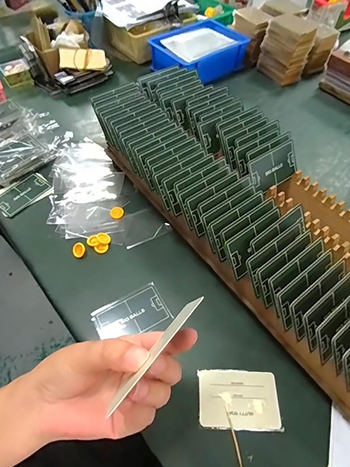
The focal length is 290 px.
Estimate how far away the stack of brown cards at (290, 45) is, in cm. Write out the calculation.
Endpoints: (304, 18), (279, 86)
Actual span ~ 16.1 cm
Span in pixels = sqrt((304 - 279)**2 + (86 - 18)**2) = 72 px
Distance from the camera = focal length * actual span / span in pixels = 290 * 16.1 / 72 = 64.8 cm
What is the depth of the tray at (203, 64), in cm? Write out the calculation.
Endpoints: (148, 39), (243, 64)
Actual span ~ 23.0 cm
Span in pixels = sqrt((243 - 148)**2 + (64 - 39)**2) = 98 px
Distance from the camera = focal length * actual span / span in pixels = 290 * 23.0 / 98 = 68.1 cm
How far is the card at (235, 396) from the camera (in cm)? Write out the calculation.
Endpoints: (199, 400), (278, 401)
Actual span ~ 8.7 cm
Span in pixels = sqrt((278 - 199)**2 + (401 - 400)**2) = 79 px
Distance from the camera = focal length * actual span / span in pixels = 290 * 8.7 / 79 = 31.9 cm
